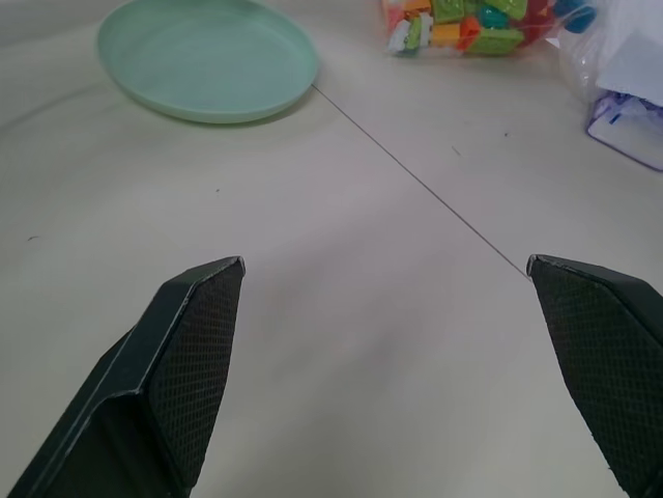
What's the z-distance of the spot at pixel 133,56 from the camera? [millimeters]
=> Close to 370 millimeters.
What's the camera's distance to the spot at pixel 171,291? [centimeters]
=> Around 7.6 centimeters.
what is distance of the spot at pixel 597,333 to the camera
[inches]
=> Its depth is about 3.0 inches.
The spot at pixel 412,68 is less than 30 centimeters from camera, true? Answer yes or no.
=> No.
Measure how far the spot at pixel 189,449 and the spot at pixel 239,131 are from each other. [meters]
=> Best guess: 0.324 meters.
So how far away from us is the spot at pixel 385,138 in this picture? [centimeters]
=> Its depth is about 40.7 centimeters.
